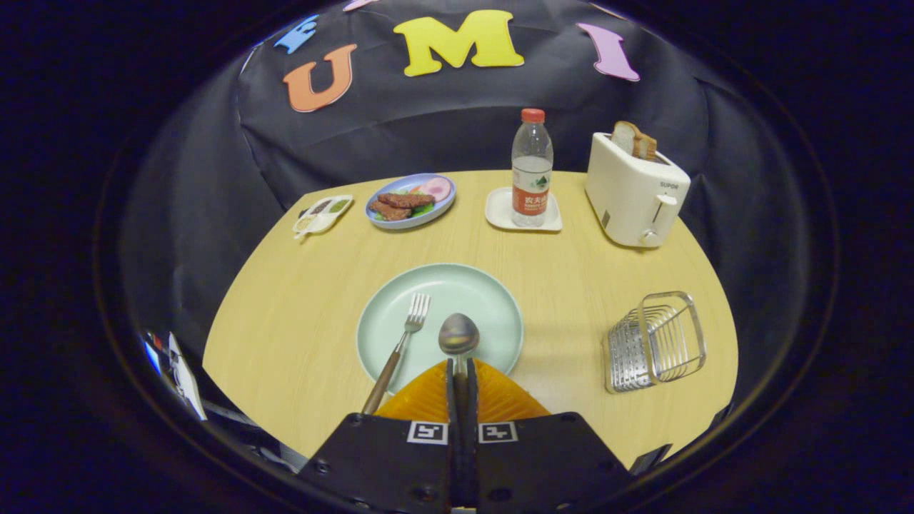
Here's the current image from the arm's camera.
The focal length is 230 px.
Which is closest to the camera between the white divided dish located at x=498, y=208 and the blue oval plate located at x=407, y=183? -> white divided dish
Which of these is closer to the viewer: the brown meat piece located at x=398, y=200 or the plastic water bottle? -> plastic water bottle
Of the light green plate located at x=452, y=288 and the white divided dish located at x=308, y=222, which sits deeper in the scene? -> white divided dish
